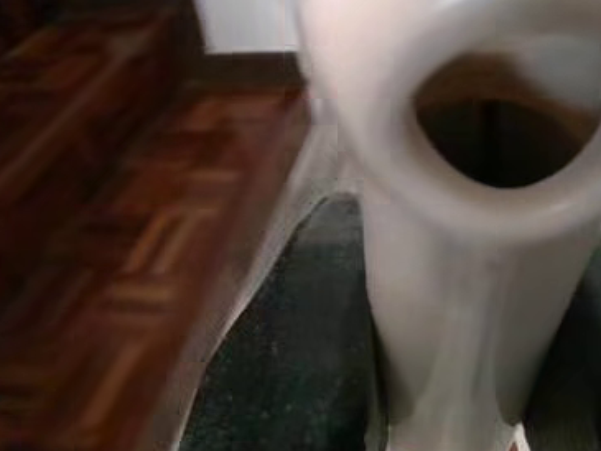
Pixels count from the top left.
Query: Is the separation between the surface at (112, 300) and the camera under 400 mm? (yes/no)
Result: No.
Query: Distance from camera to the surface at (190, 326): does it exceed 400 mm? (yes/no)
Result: Yes.
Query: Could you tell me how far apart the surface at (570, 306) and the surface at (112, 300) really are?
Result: 890 mm.
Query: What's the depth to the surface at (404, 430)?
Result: 81 mm.
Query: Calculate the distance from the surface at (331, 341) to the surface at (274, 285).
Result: 13 mm.
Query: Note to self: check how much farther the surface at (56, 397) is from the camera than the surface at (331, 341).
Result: 782 mm.
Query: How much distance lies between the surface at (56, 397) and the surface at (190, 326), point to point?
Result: 166 mm.
